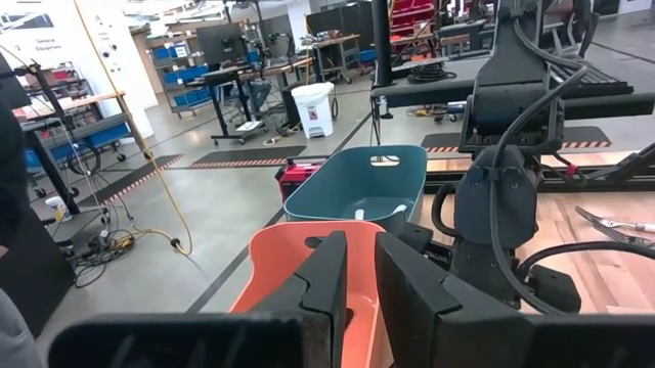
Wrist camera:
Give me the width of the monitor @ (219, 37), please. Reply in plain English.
The monitor @ (219, 37) is approximately 0.53 m in width.
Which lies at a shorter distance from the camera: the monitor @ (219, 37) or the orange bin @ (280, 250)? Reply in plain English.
Checking the monitor @ (219, 37) against the orange bin @ (280, 250), the one with less depth is the orange bin.
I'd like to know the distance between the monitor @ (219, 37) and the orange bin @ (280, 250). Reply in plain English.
The 3D distance between the monitor @ (219, 37) and the orange bin @ (280, 250) comes to 4.23 m.
